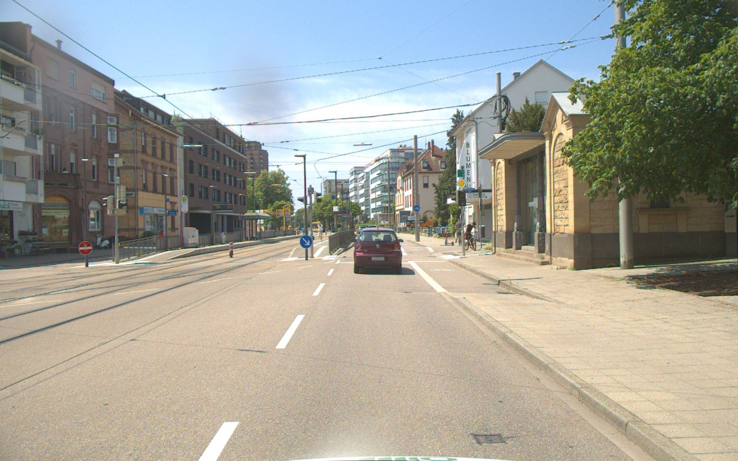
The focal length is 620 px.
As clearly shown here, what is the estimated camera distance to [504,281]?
16.9 meters

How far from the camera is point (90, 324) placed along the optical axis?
1013cm

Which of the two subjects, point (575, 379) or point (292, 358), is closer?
point (575, 379)

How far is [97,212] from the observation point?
5294 centimetres

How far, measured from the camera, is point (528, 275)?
57.6ft

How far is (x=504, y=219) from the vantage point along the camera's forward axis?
28.3 m

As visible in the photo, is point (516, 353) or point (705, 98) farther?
point (705, 98)

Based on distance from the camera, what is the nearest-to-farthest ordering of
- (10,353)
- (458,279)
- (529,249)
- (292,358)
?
1. (292,358)
2. (10,353)
3. (458,279)
4. (529,249)

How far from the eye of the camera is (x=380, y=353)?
7375 mm

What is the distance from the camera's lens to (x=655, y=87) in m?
11.7

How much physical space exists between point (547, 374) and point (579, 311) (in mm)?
4184

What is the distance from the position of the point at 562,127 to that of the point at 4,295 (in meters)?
16.6

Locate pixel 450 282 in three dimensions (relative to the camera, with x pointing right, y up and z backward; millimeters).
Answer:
(2038, -1440, -16774)

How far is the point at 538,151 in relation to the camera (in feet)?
75.4

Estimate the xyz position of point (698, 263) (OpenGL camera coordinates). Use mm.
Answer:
(8935, -973, -17155)

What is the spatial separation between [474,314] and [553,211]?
11411 millimetres

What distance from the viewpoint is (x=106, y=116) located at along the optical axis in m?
54.5

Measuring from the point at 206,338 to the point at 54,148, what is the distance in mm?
43543

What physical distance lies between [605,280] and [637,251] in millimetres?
4808

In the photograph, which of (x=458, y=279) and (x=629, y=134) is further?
(x=458, y=279)

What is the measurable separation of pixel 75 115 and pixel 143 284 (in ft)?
122

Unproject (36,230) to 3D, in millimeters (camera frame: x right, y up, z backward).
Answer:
(-22773, -263, -41787)

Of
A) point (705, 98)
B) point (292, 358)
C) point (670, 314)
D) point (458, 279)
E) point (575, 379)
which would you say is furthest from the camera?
point (458, 279)
